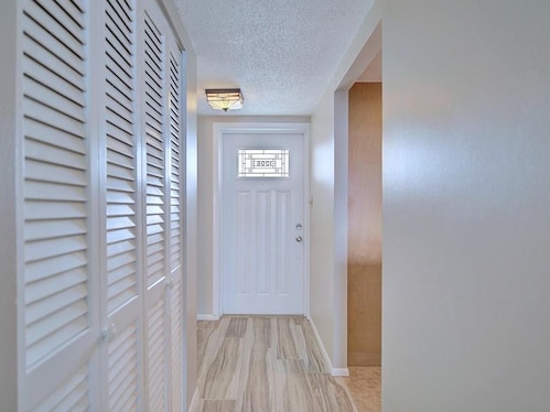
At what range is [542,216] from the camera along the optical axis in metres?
0.69

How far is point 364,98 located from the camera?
2966 millimetres

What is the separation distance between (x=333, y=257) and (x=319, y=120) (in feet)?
4.57

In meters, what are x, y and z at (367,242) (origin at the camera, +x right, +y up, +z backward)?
(0.73, -0.29, -2.98)

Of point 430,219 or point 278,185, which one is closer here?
point 430,219

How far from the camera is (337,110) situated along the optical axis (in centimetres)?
278

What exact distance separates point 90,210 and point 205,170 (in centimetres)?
317

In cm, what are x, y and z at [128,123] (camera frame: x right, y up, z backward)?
(-49, 27, -122)

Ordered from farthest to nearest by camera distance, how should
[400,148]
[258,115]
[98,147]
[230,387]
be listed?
[258,115]
[230,387]
[400,148]
[98,147]

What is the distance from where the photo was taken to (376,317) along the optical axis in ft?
9.82

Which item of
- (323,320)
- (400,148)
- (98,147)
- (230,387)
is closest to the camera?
(98,147)

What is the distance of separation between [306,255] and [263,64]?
2.24 m

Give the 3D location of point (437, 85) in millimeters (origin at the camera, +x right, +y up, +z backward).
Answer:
(481, 359, -1120)

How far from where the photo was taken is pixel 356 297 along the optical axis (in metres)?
2.98

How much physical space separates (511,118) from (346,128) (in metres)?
2.04

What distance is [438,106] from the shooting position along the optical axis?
112 centimetres

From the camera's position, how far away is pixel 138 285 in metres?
1.28

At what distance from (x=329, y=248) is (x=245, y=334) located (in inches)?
51.7

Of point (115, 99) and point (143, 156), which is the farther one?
point (143, 156)

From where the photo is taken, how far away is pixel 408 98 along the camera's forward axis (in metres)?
1.35

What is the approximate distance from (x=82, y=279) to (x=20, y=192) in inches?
12.2

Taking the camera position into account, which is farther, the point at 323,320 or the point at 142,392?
the point at 323,320

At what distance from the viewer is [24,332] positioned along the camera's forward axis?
66cm
